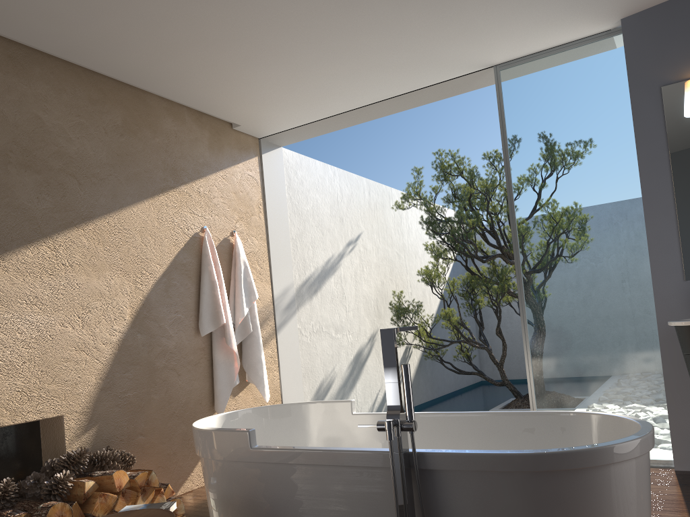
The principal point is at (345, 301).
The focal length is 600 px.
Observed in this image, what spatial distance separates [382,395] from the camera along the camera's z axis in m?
7.29

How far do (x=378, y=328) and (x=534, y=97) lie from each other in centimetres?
365

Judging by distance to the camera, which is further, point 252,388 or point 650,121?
point 252,388

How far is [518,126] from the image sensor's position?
445 cm

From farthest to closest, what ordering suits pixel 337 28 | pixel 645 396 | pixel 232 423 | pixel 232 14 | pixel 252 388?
pixel 252 388
pixel 645 396
pixel 337 28
pixel 232 14
pixel 232 423

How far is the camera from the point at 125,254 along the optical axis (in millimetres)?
4196

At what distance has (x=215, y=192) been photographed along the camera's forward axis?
200 inches

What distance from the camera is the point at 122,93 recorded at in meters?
4.32

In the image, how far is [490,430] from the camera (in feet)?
9.37

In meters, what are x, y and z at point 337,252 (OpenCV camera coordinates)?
(-0.09, -0.56, 6.72)

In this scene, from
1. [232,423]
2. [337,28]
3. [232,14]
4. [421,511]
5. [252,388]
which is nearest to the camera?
[421,511]

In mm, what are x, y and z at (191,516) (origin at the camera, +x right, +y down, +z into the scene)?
(-987, 1379, 3820)

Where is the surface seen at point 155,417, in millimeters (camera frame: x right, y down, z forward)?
(-1355, 828, 4273)

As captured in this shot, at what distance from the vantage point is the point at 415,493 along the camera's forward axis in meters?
2.16

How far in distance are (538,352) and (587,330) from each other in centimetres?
37

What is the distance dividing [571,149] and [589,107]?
0.31 metres

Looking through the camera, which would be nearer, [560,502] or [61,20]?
[560,502]

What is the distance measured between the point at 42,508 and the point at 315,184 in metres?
4.28

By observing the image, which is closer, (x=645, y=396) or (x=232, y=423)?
(x=232, y=423)

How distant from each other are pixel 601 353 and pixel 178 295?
313cm

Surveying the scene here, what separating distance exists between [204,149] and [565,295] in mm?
3116

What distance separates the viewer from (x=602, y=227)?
417 cm

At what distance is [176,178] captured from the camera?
4.70m
